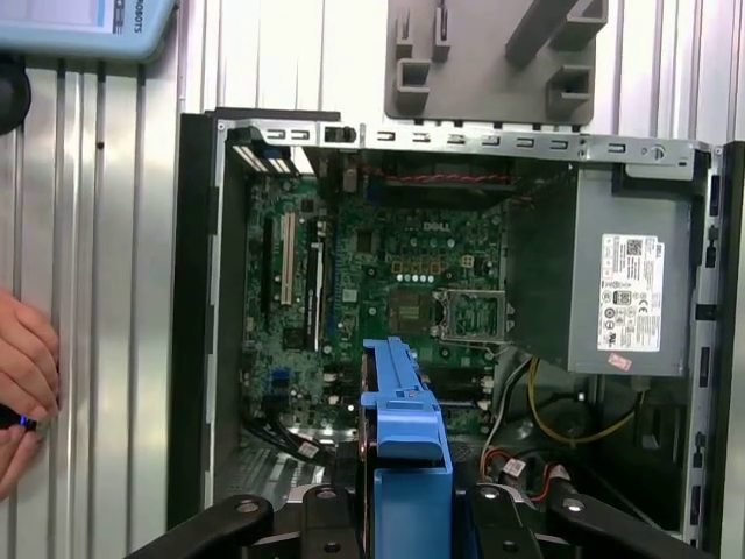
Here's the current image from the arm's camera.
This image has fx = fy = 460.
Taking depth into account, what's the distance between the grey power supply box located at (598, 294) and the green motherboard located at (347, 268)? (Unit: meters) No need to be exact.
Approximately 0.22 m.
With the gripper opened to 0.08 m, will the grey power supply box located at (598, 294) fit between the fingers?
Nope.
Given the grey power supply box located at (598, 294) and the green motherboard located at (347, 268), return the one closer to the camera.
The grey power supply box.
